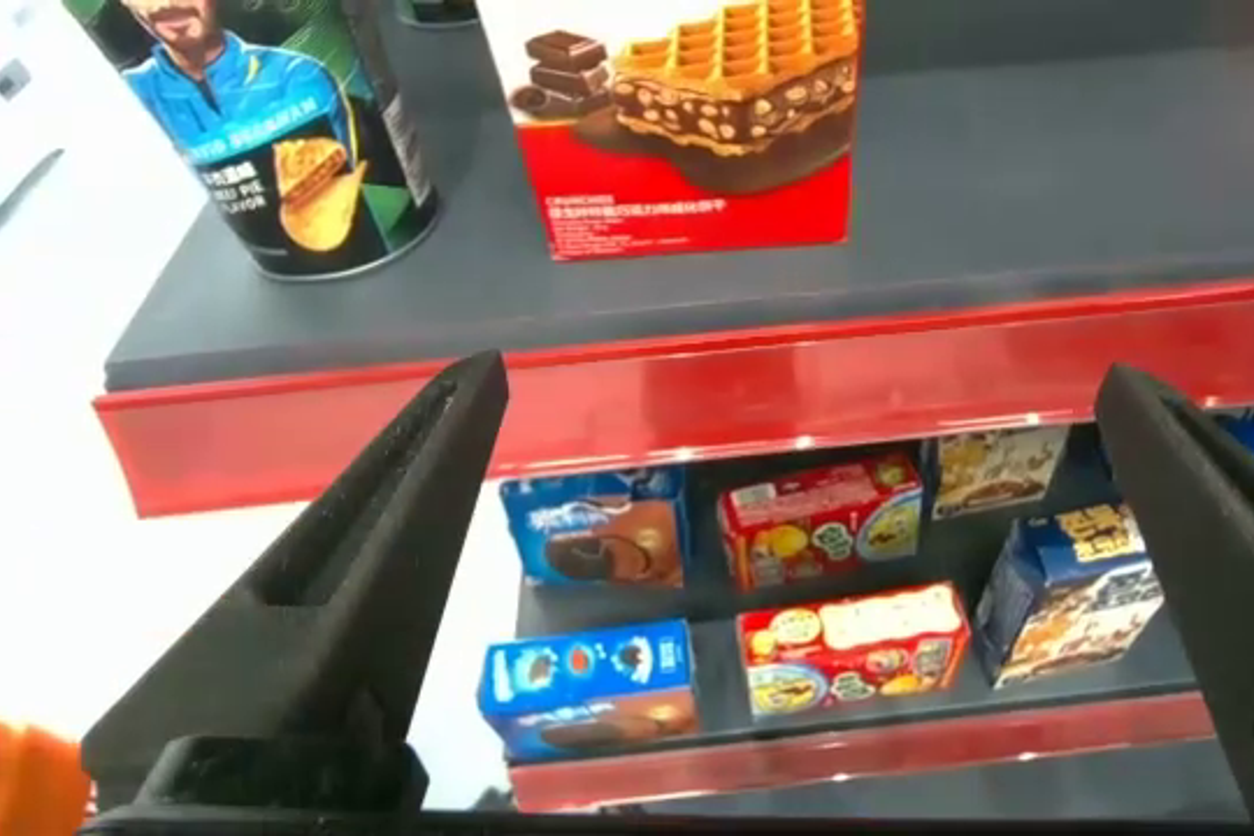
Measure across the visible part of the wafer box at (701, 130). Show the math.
Real size ≈ 9.3 cm
Edge pixels: (519, 130), (853, 130)
Size in pixels = 853 - 519 = 334 px
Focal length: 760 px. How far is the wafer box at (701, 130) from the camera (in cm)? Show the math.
Distance from the camera = focal length · real size / size in pixels = 760 · 9.3 / 334 = 21.2 cm
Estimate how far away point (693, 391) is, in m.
0.231
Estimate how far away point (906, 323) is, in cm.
22.4
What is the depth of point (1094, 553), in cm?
44.5
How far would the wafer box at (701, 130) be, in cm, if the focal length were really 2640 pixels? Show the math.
Distance from the camera = focal length · real size / size in pixels = 2640 · 9.3 / 334 = 73.5 cm
